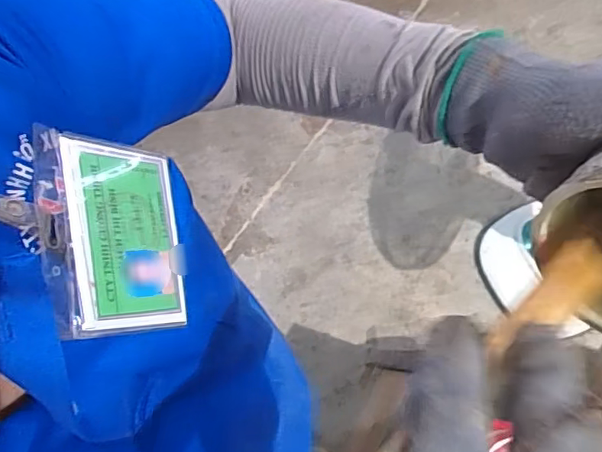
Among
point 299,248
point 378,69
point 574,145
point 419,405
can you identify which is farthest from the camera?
point 299,248

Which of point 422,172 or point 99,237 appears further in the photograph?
point 422,172

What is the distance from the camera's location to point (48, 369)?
219 millimetres

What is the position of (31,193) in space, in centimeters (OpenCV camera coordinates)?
(-12.1, -1.5, 24.7)

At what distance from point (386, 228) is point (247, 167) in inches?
17.22

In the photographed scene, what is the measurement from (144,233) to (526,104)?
197 mm

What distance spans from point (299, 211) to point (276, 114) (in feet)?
1.040

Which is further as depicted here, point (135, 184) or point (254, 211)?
point (254, 211)

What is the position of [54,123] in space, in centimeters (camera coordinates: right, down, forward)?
(-11.8, -4.9, 26.2)

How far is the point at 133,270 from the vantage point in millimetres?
280

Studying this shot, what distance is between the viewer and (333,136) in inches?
63.45

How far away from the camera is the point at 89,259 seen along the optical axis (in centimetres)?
26.0

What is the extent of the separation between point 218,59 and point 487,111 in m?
0.169

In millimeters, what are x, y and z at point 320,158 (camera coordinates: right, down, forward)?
(57, -197, 1595)

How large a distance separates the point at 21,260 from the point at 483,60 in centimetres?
22.1

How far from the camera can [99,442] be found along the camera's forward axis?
23.8 centimetres

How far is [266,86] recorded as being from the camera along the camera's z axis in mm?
362

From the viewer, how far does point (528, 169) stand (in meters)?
0.268

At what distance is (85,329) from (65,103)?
0.356ft

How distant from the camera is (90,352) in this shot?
250mm

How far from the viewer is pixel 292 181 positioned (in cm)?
156.6

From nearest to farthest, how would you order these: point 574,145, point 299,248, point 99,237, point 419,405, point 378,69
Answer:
point 419,405 < point 574,145 < point 99,237 < point 378,69 < point 299,248

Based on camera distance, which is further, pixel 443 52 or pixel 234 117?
pixel 234 117
